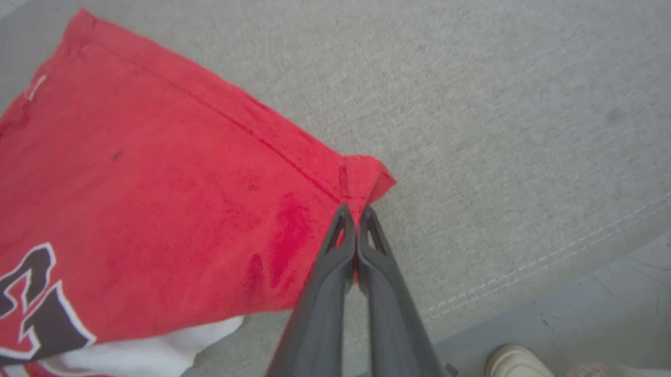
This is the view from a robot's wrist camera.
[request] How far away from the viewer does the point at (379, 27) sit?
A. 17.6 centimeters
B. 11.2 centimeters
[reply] A
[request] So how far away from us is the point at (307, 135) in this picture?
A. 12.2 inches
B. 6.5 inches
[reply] B
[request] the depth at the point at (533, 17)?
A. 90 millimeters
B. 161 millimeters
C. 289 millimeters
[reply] B
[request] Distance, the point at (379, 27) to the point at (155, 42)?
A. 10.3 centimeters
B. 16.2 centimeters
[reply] B
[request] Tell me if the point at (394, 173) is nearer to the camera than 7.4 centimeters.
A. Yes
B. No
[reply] B
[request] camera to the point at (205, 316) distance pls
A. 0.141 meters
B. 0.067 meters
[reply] A
